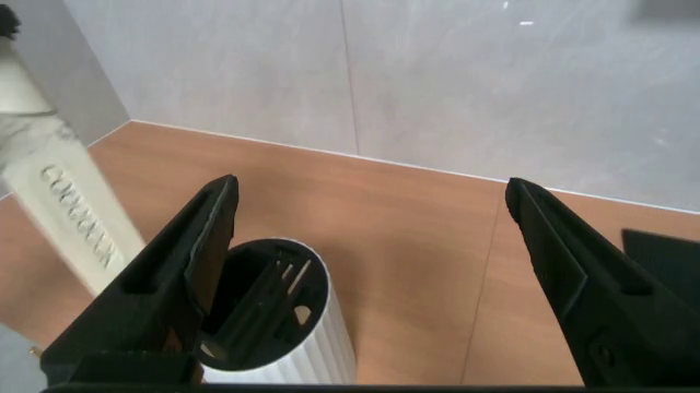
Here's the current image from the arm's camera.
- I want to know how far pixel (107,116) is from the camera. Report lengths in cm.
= 103.9
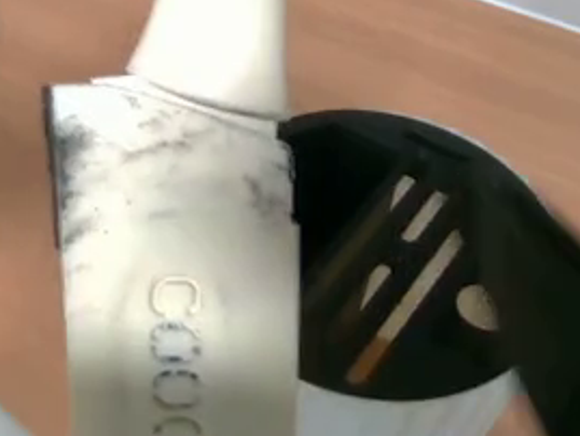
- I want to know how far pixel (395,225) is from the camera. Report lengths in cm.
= 30.1
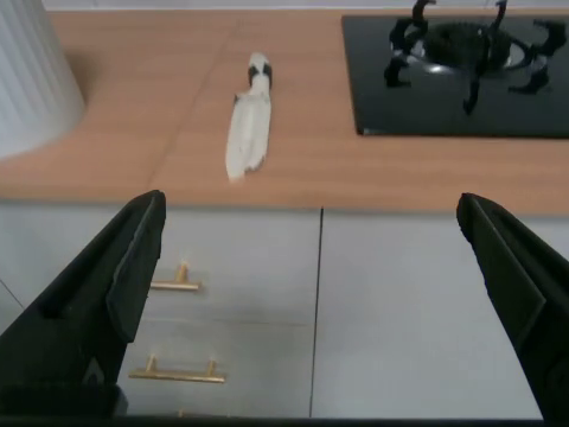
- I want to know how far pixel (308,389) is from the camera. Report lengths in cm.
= 75.9
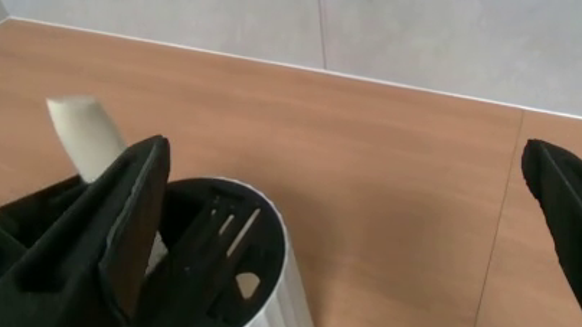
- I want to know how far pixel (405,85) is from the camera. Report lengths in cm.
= 71.8
